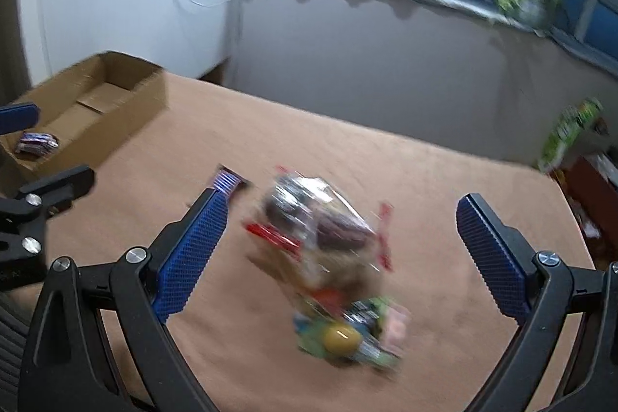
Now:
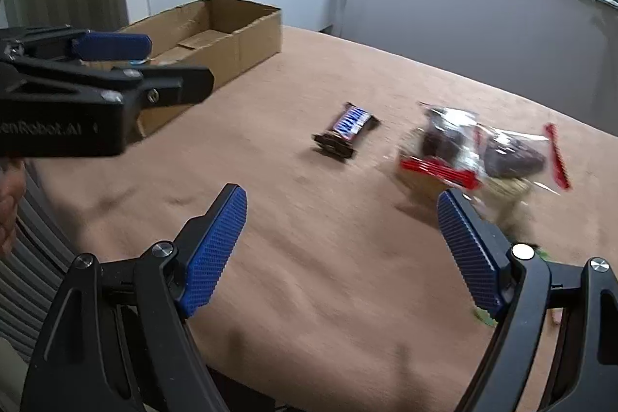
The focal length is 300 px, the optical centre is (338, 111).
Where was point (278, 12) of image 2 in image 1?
[162, 73]
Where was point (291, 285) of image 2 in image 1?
[180, 336]
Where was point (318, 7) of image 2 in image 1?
[213, 41]
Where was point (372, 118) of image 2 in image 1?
[241, 180]
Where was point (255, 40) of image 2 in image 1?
[142, 104]
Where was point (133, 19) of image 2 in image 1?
[35, 82]
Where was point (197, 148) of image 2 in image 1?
[97, 218]
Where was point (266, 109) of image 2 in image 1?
[151, 176]
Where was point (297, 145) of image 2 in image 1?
[177, 212]
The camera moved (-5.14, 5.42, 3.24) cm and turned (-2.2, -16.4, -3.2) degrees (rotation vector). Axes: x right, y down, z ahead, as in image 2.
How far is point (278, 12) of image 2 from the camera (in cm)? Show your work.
Match in image 1: (162, 73)
Lens distortion: too large to triangulate
Depth ≈ 38.9 cm
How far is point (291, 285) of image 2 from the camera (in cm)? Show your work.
Match in image 1: (180, 336)
Lens distortion: too large to triangulate
Depth ≈ 15.9 cm
